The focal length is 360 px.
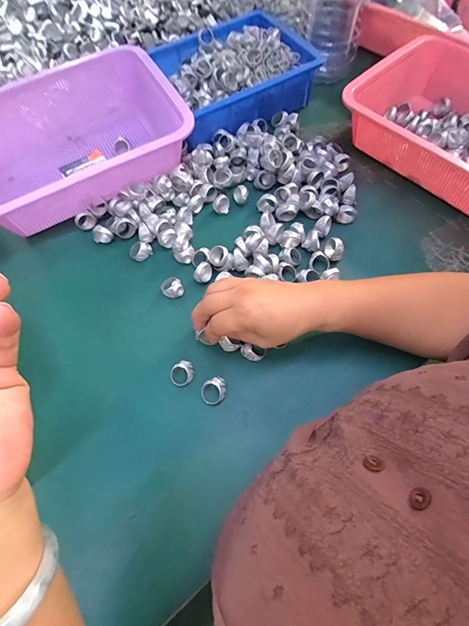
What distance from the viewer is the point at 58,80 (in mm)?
558

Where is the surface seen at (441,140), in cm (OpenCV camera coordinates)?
(29.7, -24.6, 51.0)

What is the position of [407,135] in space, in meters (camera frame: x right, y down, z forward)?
(0.211, -0.217, 0.435)

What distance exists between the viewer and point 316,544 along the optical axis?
0.202 metres

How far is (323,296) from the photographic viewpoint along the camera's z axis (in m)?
0.348

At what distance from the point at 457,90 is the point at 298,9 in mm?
290

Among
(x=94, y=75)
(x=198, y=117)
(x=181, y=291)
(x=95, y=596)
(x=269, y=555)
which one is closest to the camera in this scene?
(x=269, y=555)

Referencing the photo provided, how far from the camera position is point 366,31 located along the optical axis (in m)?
0.588

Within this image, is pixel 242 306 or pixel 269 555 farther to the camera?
pixel 242 306

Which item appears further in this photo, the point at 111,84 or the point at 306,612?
the point at 111,84

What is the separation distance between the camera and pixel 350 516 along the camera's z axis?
0.209m

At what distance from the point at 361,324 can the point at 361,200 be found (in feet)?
0.717

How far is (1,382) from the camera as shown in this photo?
0.179m

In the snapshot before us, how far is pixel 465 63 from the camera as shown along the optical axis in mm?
523

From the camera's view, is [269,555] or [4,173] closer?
[269,555]

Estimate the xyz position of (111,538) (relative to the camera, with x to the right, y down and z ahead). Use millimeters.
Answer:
(-111, 203, 321)

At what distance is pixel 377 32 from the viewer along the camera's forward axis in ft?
1.910

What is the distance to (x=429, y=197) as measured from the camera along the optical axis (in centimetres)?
49.6

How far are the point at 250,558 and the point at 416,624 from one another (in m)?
0.097

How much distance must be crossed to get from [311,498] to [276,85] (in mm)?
527

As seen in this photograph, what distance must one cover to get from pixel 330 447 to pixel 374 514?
2.34 inches

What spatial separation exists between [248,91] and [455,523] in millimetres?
539

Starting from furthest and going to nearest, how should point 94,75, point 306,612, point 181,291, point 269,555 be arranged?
point 94,75, point 181,291, point 269,555, point 306,612
